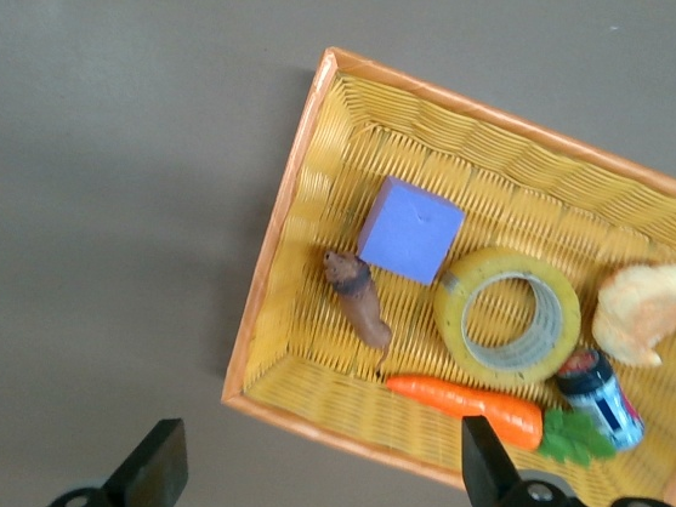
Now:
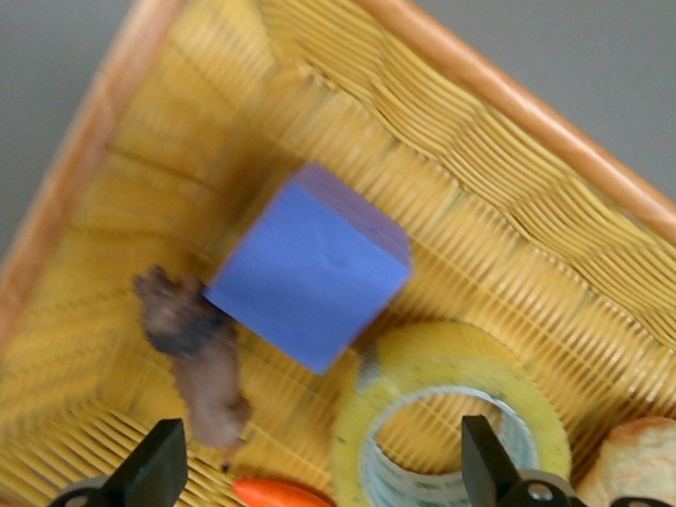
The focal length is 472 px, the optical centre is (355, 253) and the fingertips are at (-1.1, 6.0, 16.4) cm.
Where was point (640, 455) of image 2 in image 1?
[618, 288]
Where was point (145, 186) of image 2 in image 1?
[307, 210]
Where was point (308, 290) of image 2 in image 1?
[414, 239]
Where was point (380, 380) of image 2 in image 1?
[460, 283]
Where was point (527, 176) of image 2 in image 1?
[508, 150]
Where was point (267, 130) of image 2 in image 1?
[356, 164]
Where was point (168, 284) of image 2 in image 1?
[339, 255]
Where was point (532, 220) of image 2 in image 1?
[518, 173]
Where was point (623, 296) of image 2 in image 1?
[582, 202]
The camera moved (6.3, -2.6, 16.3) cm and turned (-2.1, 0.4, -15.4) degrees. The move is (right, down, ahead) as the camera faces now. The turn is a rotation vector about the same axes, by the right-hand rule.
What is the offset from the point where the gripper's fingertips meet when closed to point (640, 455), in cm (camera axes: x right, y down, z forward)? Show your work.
Same point in image 1: (618, 288)
Lens distortion: small
Without the rotation = (618, 288) rotated by (2.1, -0.4, 15.4) degrees = (596, 338)
Shift in y = 338 − 455 = -117 px
Pixels from centre = 338 − 253 = 85 px
Depth = (focal length × move down − pixels from centre × move ahead) ÷ shift = (472 × (-2.6) − 85 × 16.3) ÷ (-117) = (-1227.2 − 1385.5) ÷ (-117) = -2612.7 ÷ (-117) = 22.3 cm
Right of the camera ≈ 13.6 cm
Down from the camera ≈ 9.8 cm
Offset = (right, down, depth) − fingertips = (13.6, 9.8, 22.3) − (-1.1, 6.0, 16.4) = (14.7, 3.8, 5.9) cm
Between the fingers? no
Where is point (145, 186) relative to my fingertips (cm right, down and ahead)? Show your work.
Same point in image 1: (307, 210)
Lens distortion: small
Without the rotation = (307, 210) rotated by (2.1, -0.4, 15.4) degrees = (319, 181)
Shift in x = 319 − 145 = 174 px
Pixels from centre = 319 − 355 = -36 px
Depth = (focal length × move right − pixels from centre × move ahead) ÷ shift = (472 × 6.3 − (-36) × 16.3) ÷ 174 = (2973.6 − (-586.8)) ÷ 174 = 3560.4 ÷ 174 = 20.5 cm
Right of the camera = (x − centre x) × depth ÷ focal length = (145 − 355) × 20.5 ÷ 472 = -9.1 cm
Down from the camera = (y − centre y) × depth ÷ focal length = (186 − 253) × 20.5 ÷ 472 = -2.9 cm
Offset = (right, down, depth) − fingertips = (-9.1, -2.9, 20.5) − (-1.1, 6.0, 16.4) = (-8.0, -8.9, 4.1) cm
Between the fingers? no
